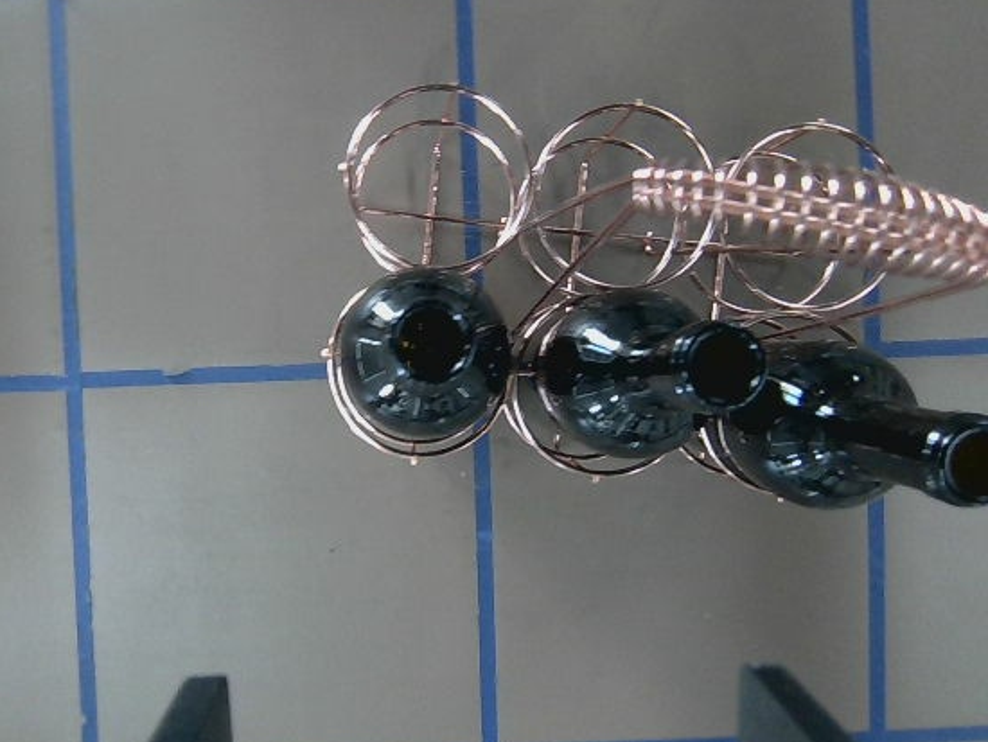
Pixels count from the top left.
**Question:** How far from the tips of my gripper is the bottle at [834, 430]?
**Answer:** Distance is 21.6 centimeters.

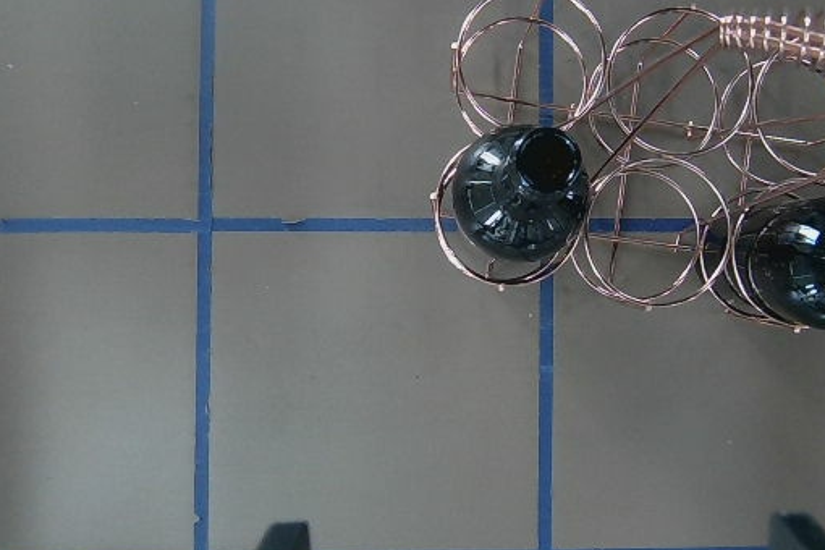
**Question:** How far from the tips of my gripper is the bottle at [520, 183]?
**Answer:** Distance is 15.4 centimeters.

